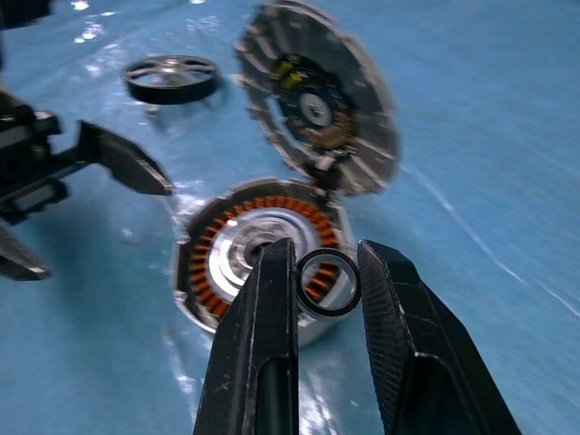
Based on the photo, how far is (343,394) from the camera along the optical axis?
155 mm

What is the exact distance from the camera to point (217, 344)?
68 millimetres

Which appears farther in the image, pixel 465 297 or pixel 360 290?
pixel 465 297

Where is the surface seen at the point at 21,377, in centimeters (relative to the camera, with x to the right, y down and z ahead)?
(-14.3, 8.6, 19.4)

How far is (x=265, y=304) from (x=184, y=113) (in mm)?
288

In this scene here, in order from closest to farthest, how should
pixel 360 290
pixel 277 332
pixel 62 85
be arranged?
pixel 277 332, pixel 360 290, pixel 62 85

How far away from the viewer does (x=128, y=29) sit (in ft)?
1.543

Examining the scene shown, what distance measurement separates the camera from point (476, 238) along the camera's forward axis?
193 millimetres

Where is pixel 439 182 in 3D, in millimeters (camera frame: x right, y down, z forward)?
(95, -23, 221)

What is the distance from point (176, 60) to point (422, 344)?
1.164 ft

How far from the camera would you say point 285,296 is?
0.073 metres

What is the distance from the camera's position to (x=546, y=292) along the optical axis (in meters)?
0.169

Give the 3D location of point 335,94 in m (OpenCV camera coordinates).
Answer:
(0.019, -0.048, 0.137)

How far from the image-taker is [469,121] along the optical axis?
24.7cm

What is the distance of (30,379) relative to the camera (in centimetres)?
19.2

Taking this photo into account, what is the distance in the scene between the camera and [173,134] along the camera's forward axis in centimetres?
30.6

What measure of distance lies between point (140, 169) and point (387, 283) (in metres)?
0.147

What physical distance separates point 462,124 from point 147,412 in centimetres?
25.8

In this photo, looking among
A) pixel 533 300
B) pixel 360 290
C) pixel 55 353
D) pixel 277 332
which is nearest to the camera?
pixel 277 332

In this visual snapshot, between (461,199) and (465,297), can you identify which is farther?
(461,199)

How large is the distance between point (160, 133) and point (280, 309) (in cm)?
27.9

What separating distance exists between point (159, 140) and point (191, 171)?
5.9 centimetres

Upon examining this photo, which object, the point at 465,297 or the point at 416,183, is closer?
the point at 465,297
